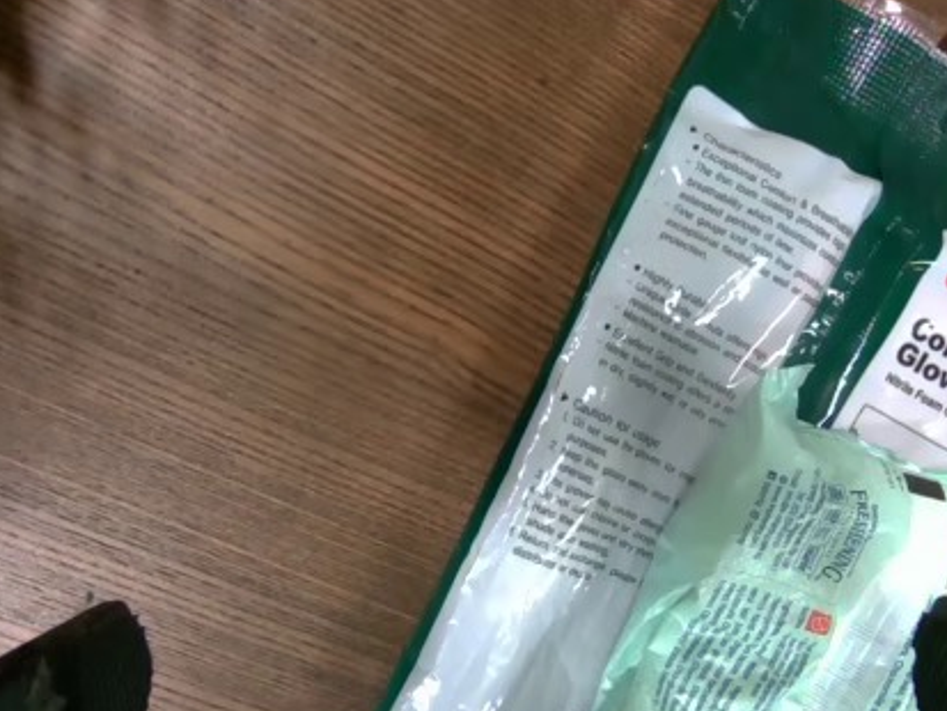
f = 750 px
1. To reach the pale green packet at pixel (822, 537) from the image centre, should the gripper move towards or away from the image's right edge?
Towards
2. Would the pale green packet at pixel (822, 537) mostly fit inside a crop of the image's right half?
Yes
